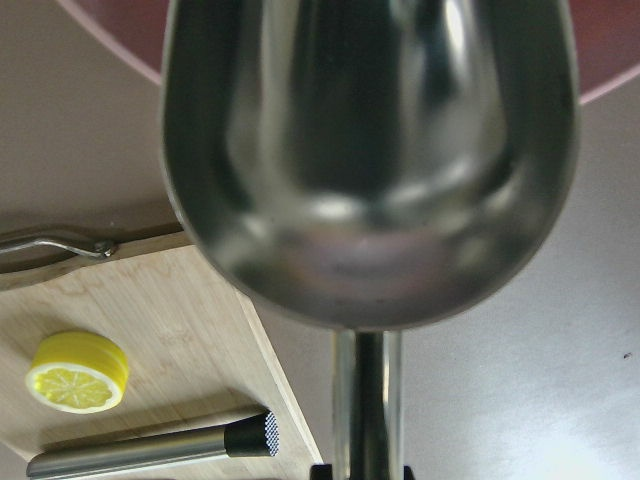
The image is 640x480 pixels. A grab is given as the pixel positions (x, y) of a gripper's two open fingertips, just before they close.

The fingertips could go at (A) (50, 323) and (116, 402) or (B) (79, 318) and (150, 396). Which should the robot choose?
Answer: A

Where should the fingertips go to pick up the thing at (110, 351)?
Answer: [[18, 351], [144, 381]]

